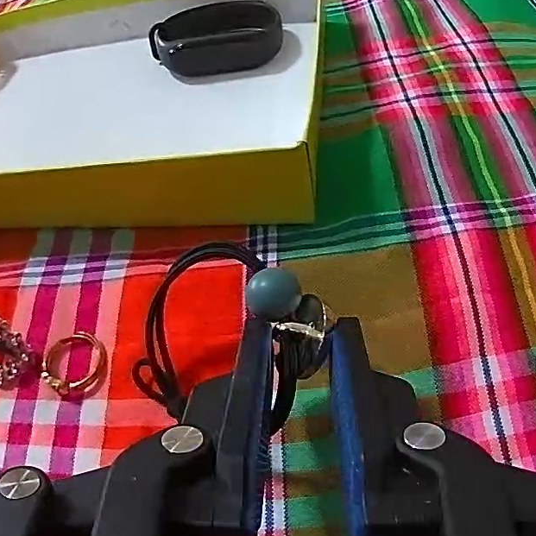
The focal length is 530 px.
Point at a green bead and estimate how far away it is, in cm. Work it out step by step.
Location: (273, 291)
Edges: (246, 285), (298, 302)
Apparent span = √((298 − 246)² + (302 − 285)²) = 55 px
Actual span ≈ 1.3 cm
Distance from the camera = focal length × actual span ÷ apparent span = 530 × 1.3 ÷ 55 = 12.5 cm
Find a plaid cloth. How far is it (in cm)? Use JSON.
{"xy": [526, 255], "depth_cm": 15.9}
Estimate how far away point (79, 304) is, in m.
0.166
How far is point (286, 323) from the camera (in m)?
0.121
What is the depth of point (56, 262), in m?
0.180
